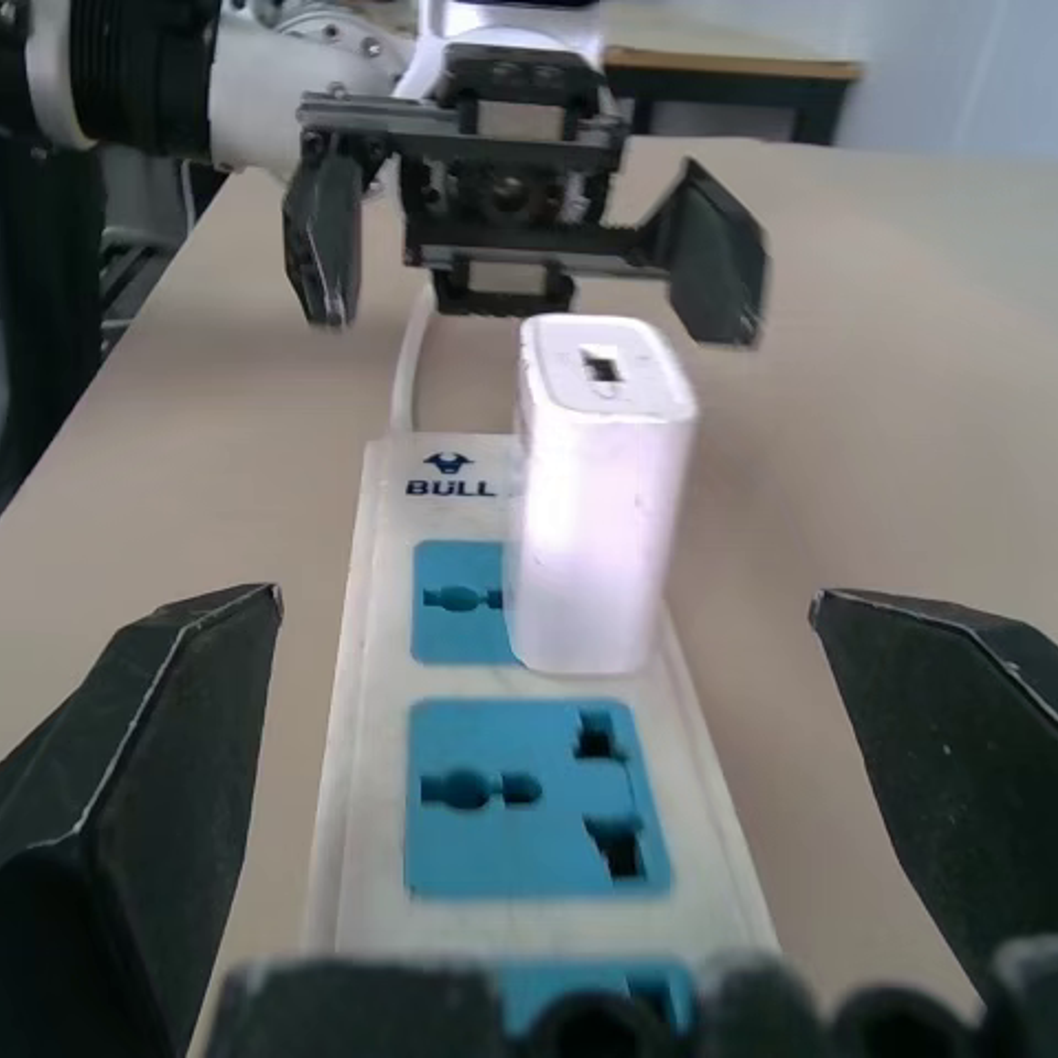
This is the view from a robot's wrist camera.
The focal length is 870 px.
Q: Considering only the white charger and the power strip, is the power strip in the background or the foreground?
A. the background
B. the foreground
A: A. the background
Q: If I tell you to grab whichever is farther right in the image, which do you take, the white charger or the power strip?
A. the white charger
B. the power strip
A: A. the white charger
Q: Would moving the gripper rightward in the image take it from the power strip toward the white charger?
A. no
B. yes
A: B. yes
